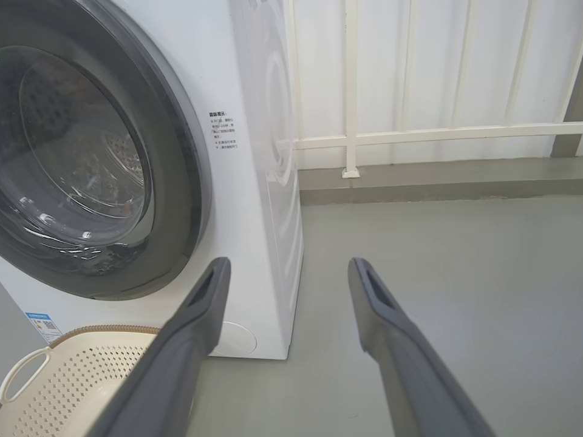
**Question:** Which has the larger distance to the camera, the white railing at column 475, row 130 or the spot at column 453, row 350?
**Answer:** The white railing at column 475, row 130

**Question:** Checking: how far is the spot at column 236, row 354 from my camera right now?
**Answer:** 21.5 inches

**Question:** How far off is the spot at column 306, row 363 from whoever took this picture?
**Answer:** 21.5 inches

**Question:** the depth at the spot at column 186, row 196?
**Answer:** 14.3 inches

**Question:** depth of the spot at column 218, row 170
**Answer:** 14.9 inches

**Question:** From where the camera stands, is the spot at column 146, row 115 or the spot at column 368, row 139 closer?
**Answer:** The spot at column 146, row 115

